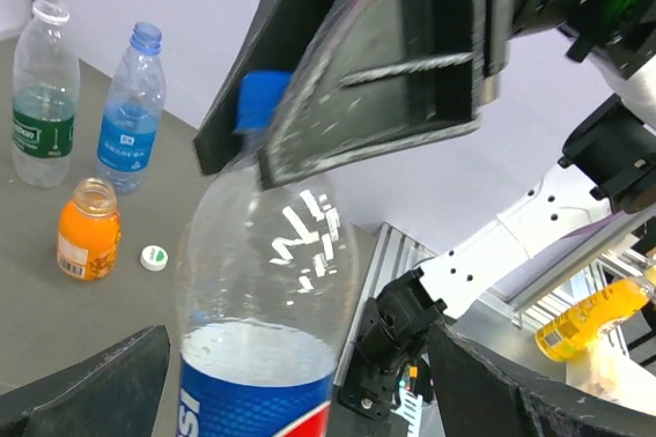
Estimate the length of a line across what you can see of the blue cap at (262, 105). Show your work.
True span ≈ 1.8 cm
Edges: (260, 129), (266, 70)
Span in pixels = √((266 - 260)² + (129 - 70)²) = 59 px
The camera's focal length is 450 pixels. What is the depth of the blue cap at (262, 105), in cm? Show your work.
Distance = focal length × true span / span in pixels = 450 × 1.8 / 59 = 13.7 cm
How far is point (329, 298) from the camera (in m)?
0.14
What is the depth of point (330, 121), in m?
0.13
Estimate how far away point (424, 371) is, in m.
0.66
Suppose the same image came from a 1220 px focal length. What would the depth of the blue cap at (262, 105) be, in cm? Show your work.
Distance = focal length × true span / span in pixels = 1220 × 1.8 / 59 = 37.2 cm
